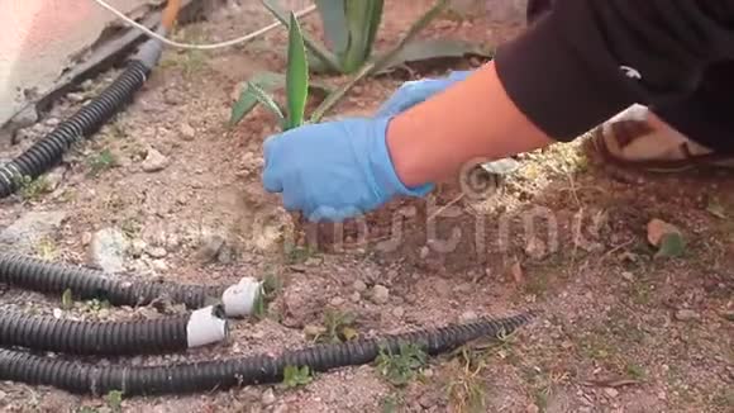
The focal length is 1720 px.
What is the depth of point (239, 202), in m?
1.821
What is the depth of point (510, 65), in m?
1.567
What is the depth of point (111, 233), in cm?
177.0
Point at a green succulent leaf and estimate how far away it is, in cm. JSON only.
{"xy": [296, 75], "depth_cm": 176.9}
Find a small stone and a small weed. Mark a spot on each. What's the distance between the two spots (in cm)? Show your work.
Small stone: at (108, 250), depth ≈ 174.8 cm
Small weed: at (401, 364), depth ≈ 161.0 cm
Difference across the image ≈ 31.3 cm
Depth difference = 174.8 - 161.0 = 13.8 cm
Total distance = √(difference across the image² + depth difference²) = √(31.3² + 13.8²) = 34.2 cm
